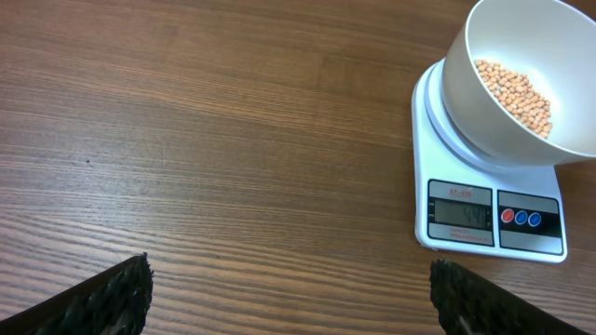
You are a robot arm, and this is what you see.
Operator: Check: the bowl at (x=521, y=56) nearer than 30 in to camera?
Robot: Yep
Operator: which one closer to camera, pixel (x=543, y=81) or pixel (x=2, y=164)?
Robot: pixel (x=2, y=164)
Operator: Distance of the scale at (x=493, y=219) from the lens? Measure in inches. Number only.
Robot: 11.1
